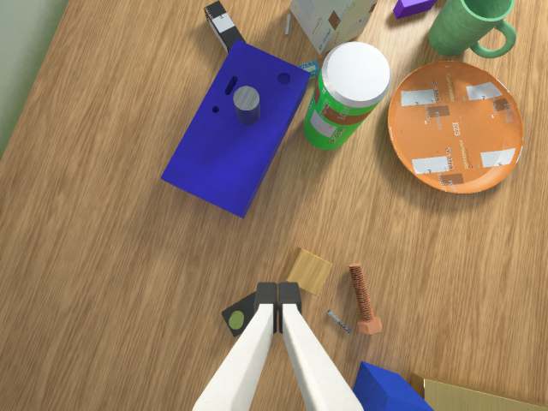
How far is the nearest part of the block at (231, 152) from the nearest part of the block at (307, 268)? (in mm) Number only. 79
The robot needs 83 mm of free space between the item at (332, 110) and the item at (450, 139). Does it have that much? No
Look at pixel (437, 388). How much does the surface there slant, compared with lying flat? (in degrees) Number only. 12
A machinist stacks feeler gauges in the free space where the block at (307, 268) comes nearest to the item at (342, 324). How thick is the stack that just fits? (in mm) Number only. 33
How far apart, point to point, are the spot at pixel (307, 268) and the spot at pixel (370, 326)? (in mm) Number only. 104
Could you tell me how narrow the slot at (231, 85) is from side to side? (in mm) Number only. 8
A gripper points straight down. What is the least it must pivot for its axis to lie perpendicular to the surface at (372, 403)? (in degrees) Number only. 90
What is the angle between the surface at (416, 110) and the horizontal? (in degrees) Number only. 0
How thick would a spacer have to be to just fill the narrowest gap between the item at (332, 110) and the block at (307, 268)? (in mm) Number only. 136
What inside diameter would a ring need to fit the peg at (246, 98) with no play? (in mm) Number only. 28
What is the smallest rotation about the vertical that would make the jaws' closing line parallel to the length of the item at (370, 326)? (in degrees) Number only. 77
